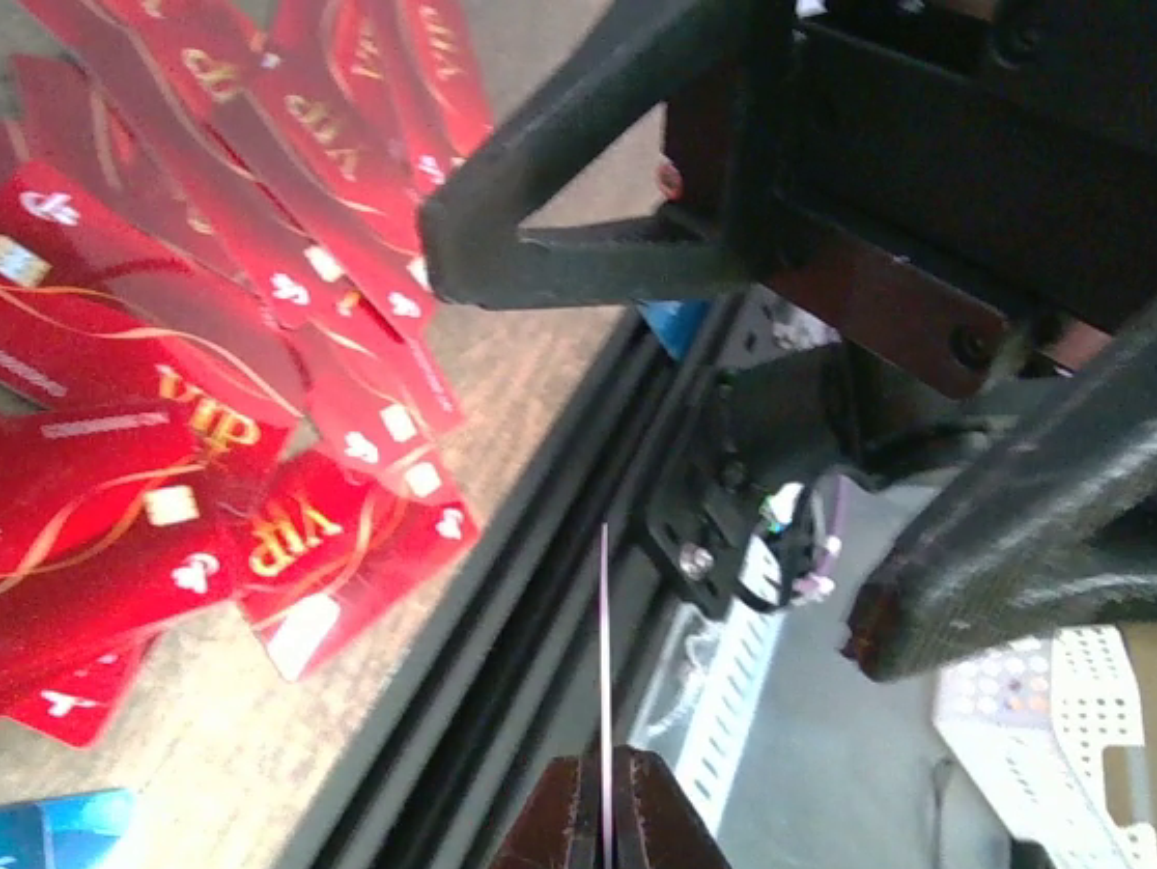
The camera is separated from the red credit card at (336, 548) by 23.8 cm.
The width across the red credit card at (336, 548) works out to 5.2 cm.
